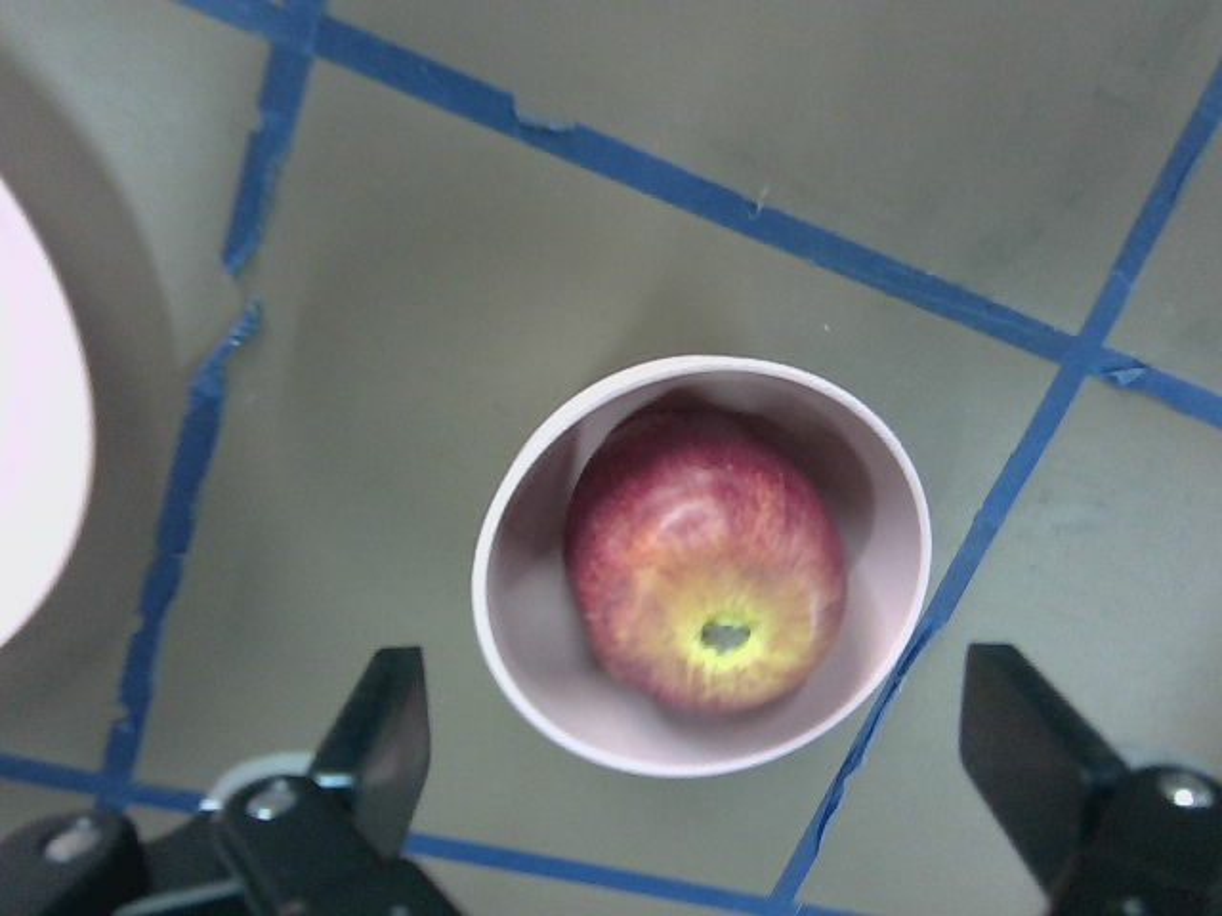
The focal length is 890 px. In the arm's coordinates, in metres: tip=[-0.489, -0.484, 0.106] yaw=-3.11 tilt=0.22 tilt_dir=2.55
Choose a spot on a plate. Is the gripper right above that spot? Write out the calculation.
Plate: at (44, 376)
Where the gripper would land: (638, 544)
Gap right in the picture ~ -0.142 m
Gap up in the picture ~ 0.037 m
Picture right, in the arm's axes = (cos(yaw), sin(yaw)) = (cos(-3.11), sin(-3.11)) = (-1.000, -0.032)
Picture up, in the arm's axes = (-sin(yaw), cos(yaw)) = (0.032, -1.000)
Move = gap right * picture right + gap up * picture up = -0.142 * (-1.000, -0.032) + 0.037 * (0.032, -1.000) = (0.143, -0.032) m
Target = tip + move = (-0.489, -0.484) + (0.143, -0.032) = (-0.346, -0.516) m
Distance to move = sqrt(0.143**2 + (-0.032)**2) = 0.147 m
Lined up (within 0.02 m)? 0.147 >= 0.02, so no
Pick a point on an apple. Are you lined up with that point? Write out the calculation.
Apple: at (701, 544)
Where the gripper would land: (638, 544)
Gap right in the picture ~ 0.014 m
Gap up in the picture ~ 0.000 m
Picture right, in the arm's axes = (cos(yaw), sin(yaw)) = (cos(-3.11), sin(-3.11)) = (-1.000, -0.032)
Picture up, in the arm's axes = (-sin(yaw), cos(yaw)) = (0.032, -1.000)
Move = gap right * picture right + gap up * picture up = 0.014 * (-1.000, -0.032) + 0.000 * (0.032, -1.000) = (-0.014, 0.000) m
Target = tip + move = (-0.489, -0.484) + (-0.014, 0.000) = (-0.503, -0.484) m
Distance to move = sqrt((-0.014)**2 + 0.000**2) = 0.014 m
Lined up (within 0.02 m)? 0.014 < 0.02, so yes
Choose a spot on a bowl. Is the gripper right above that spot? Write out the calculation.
Bowl: at (545, 668)
Where the gripper would land: (638, 544)
Gap right in the picture ~ -0.023 m
Gap up in the picture ~ -0.047 m
Picture right, in the arm's axes = (cos(yaw), sin(yaw)) = (cos(-3.11), sin(-3.11)) = (-1.000, -0.032)
Picture up, in the arm's axes = (-sin(yaw), cos(yaw)) = (0.032, -1.000)
Move = gap right * picture right + gap up * picture up = -0.023 * (-1.000, -0.032) + (-0.047) * (0.032, -1.000) = (0.021, 0.048) m
Target = tip + move = (-0.489, -0.484) + (0.021, 0.048) = (-0.468, -0.436) m
Distance to move = sqrt(0.021**2 + 0.048**2) = 0.052 m
Lined up (within 0.02 m)? 0.052 >= 0.02, so no
